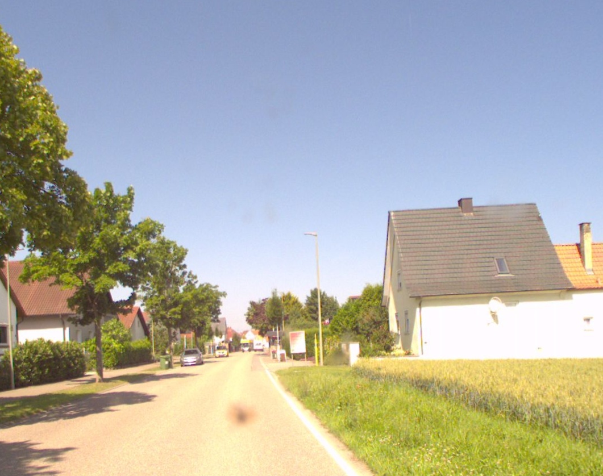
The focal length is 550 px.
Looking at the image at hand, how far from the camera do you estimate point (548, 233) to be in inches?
1468

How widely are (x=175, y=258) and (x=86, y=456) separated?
138 ft

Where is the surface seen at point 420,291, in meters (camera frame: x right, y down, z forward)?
(6.87, 3.24, 33.68)

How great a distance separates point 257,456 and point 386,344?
28.9 m

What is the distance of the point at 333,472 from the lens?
20.6 ft

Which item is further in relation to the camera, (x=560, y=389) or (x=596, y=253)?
(x=596, y=253)

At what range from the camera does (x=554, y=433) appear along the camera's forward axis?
27.1 ft

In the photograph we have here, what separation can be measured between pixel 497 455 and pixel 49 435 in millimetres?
7508

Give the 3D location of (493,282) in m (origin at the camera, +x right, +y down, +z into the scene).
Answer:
(11.16, 2.79, 34.53)

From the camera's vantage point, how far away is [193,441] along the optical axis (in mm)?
8180

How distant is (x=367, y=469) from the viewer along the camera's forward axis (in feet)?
21.5

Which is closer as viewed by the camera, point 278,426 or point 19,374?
point 278,426

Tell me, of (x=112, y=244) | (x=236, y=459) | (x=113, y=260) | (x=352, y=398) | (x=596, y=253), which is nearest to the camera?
(x=236, y=459)

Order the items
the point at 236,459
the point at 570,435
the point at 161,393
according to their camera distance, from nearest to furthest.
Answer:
the point at 236,459
the point at 570,435
the point at 161,393

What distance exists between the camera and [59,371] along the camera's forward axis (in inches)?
1089

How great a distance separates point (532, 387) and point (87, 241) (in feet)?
61.0

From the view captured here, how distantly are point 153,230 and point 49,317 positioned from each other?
71.6ft

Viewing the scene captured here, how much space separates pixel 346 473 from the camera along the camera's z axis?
6.40m

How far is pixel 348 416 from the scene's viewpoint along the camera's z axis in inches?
351

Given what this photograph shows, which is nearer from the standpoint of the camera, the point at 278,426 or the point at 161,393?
the point at 278,426

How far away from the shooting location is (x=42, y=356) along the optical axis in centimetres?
2571

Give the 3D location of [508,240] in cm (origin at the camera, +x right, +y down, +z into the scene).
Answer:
(1264, 40, 3689)

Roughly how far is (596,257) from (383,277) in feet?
41.5
